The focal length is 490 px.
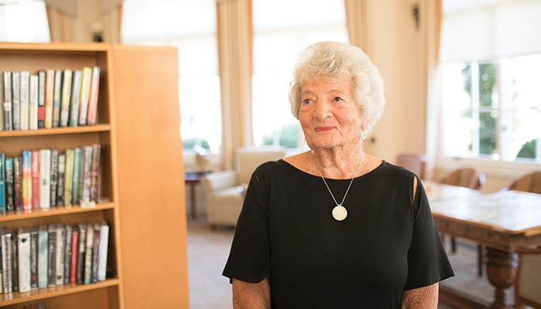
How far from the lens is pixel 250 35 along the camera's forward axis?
24.1ft

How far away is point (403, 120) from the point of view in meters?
6.90

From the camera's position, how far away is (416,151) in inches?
264

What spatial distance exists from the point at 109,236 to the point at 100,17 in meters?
6.09

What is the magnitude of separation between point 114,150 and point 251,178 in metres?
1.33

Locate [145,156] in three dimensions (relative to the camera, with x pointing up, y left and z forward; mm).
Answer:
(-11, 738, 2908)

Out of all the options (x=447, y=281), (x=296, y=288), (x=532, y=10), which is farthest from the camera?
(x=532, y=10)

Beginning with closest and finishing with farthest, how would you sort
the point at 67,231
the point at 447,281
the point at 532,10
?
the point at 67,231
the point at 447,281
the point at 532,10

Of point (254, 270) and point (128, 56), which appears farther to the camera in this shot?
point (128, 56)

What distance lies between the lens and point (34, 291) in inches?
105

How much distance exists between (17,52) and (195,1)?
5.23 m

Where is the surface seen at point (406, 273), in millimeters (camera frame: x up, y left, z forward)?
(-394, -451, 1636)

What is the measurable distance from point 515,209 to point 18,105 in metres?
3.15

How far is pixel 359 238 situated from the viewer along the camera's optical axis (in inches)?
63.2

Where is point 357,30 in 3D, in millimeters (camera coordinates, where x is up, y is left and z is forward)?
(1716, -1203, 6809)

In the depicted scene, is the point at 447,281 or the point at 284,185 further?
the point at 447,281

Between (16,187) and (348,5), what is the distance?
5.36m

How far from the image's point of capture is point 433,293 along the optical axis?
168cm

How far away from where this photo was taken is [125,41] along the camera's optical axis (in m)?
7.98

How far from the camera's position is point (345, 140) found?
1.68m

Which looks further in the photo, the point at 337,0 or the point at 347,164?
the point at 337,0

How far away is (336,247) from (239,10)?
629 cm

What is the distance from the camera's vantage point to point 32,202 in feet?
8.78
